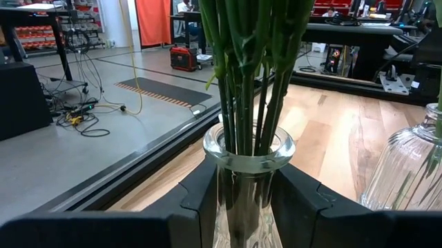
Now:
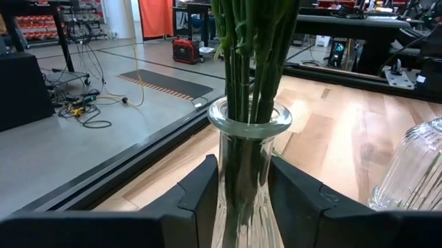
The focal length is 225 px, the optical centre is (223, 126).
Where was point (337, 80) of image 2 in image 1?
[333, 87]
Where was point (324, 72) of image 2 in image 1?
[321, 79]
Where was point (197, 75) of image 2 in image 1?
[195, 82]
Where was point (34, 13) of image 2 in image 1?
[33, 23]
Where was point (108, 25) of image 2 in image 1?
[106, 34]
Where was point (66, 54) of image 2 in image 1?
[64, 64]
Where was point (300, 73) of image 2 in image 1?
[297, 80]
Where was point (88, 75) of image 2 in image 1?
[86, 84]
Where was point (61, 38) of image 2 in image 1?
[59, 48]
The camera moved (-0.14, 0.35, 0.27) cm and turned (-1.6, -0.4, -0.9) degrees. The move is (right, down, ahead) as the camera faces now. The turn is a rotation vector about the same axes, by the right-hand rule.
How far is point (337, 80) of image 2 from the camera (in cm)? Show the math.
Match in image 1: (333, 87)
Lens distortion: small
Corrected for the turn = (333, 87) rotated by (1.6, 0.4, 0.9) degrees = (336, 82)
Disparity in y = 82 - 80 = 2 px, too small to triangulate
Depth ≈ 60.1 cm
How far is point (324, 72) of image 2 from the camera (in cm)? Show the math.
Match in image 1: (321, 79)
Lens distortion: small
Corrected for the turn = (321, 79) rotated by (1.6, 0.4, 0.9) degrees = (324, 74)
Disparity in y = 74 - 72 = 2 px, too small to triangulate
Depth ≈ 64.5 cm
